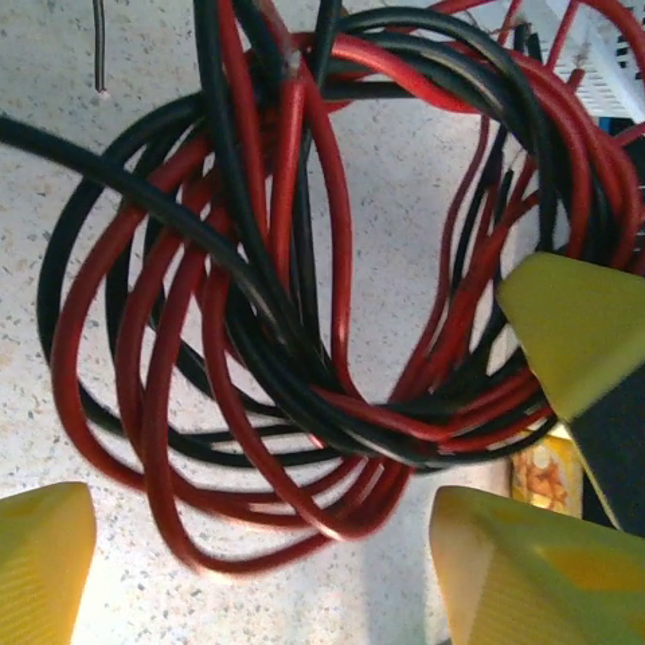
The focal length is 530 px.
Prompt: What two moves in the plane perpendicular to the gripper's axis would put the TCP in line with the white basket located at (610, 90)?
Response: 210 mm right; 55 mm up

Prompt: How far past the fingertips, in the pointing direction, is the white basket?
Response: 279 mm

